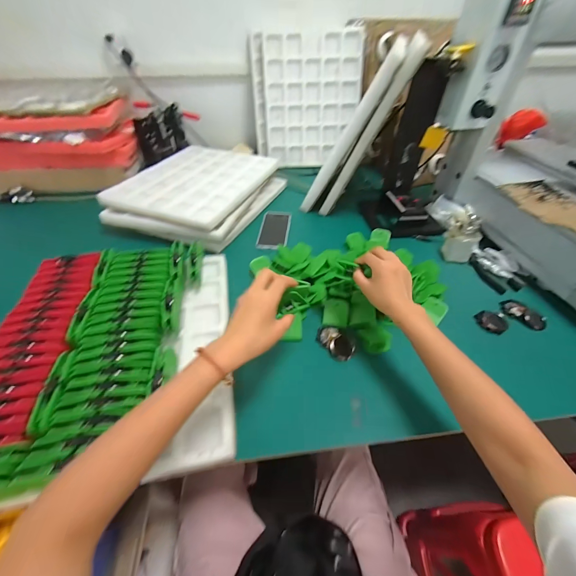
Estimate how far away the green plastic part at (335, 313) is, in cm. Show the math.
Edges: (336, 298), (336, 327)
Physical size ≈ 5.9 cm
Size in pixels = 327 - 298 = 29 px
Focal length ≈ 270 px
Depth = focal length * physical size / size in pixels = 270 * 5.9 / 29 = 54.9 cm
